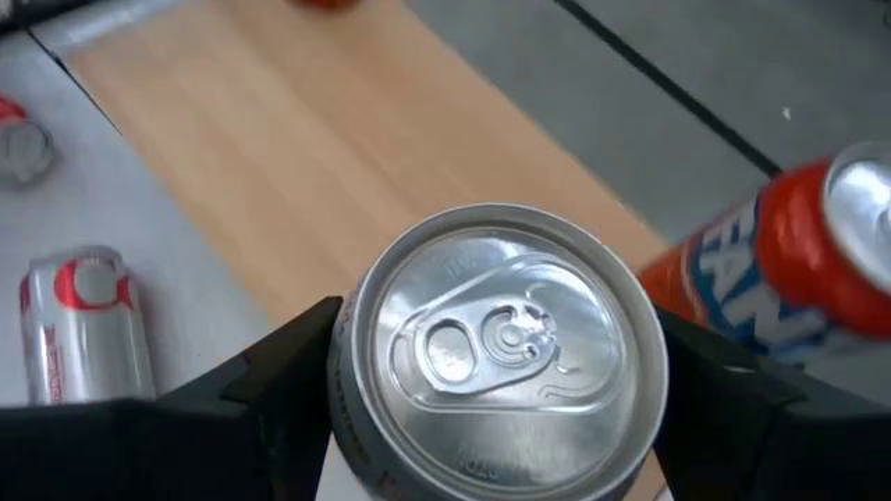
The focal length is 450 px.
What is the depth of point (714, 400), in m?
0.073
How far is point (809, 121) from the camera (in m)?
1.611
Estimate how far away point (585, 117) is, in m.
1.519
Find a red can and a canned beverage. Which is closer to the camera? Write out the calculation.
Red can: at (774, 277), depth ≈ 14.3 cm
Canned beverage: at (499, 362), depth ≈ 7.3 cm
Depths: 7.3 < 14.3
Answer: canned beverage
